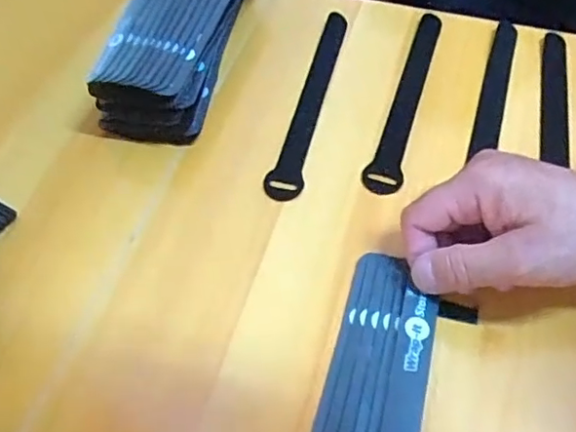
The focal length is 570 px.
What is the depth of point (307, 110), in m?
0.439
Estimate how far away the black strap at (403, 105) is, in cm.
44.2
